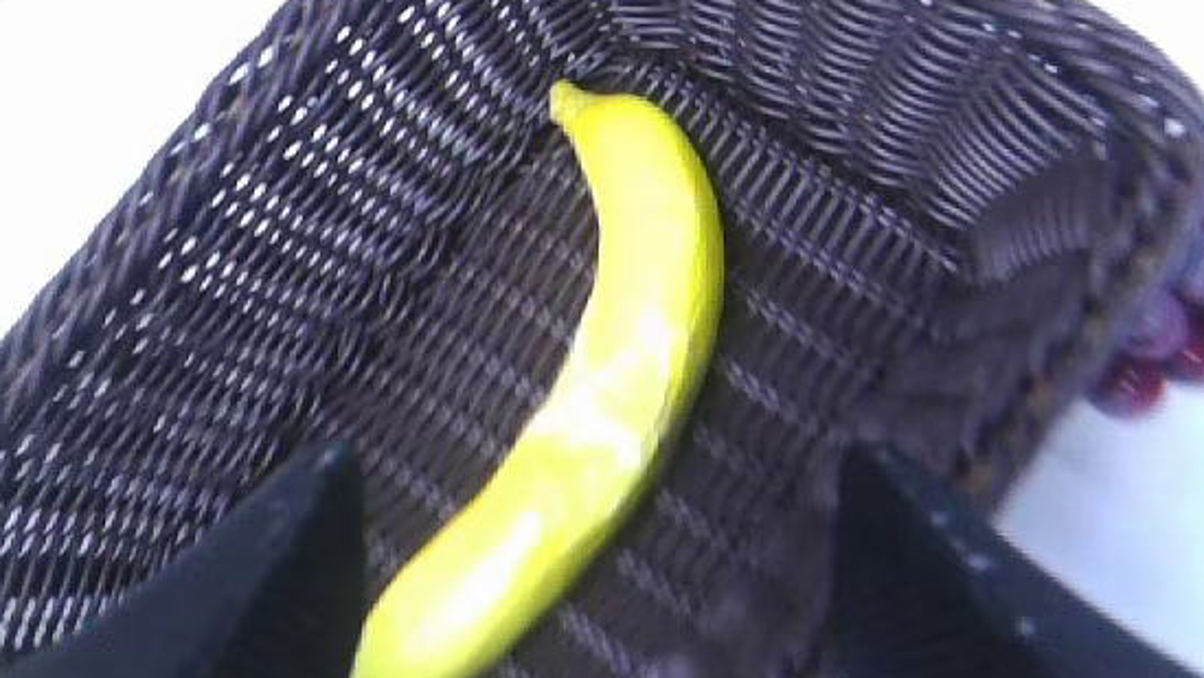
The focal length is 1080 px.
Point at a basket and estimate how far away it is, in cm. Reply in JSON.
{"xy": [900, 113], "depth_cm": 27.7}
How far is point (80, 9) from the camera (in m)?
0.402
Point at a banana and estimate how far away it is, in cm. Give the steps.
Location: (604, 376)
Edges: (474, 676), (669, 116)
Size in pixels = sqrt((669 - 474)^2 + (676 - 116)^2) = 593 px
Physical size ≈ 16.3 cm
Depth = focal length * physical size / size in pixels = 1080 * 16.3 / 593 = 29.7 cm
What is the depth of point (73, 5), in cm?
40.3
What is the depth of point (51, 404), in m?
0.267
